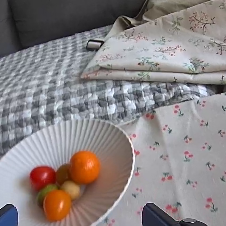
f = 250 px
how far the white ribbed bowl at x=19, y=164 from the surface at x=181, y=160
approx. 23.8 centimeters
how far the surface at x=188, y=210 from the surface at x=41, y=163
approx. 22.5 centimeters
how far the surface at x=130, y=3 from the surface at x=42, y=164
approx. 61.7 centimeters
